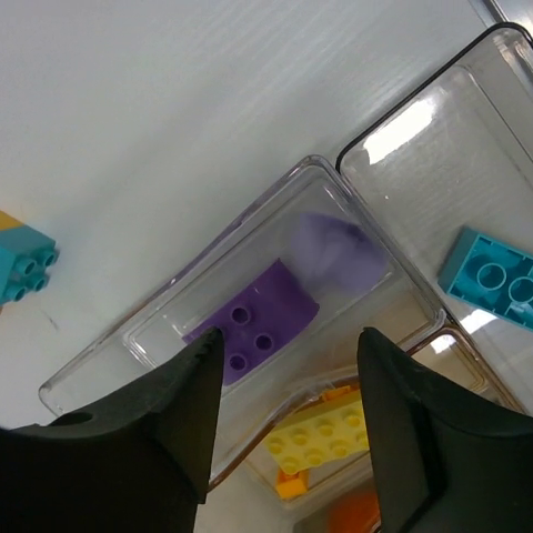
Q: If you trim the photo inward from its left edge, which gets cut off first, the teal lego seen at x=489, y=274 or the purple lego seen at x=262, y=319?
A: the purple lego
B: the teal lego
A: A: the purple lego
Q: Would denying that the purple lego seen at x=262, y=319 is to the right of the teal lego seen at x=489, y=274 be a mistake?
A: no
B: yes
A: A: no
